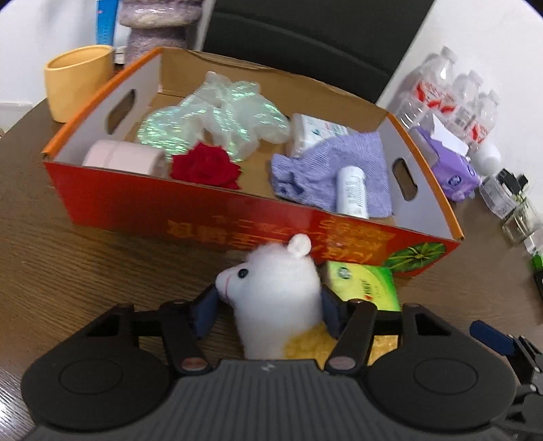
The iridescent plastic wrap near [217, 112] has a depth from the camera of 22 centimeters.
The depth at the red cardboard box near [210, 207] is 14 centimeters.
As the crow flies, the red cardboard box near [210, 207] to the yellow cup near [78, 81] is 24 centimeters.
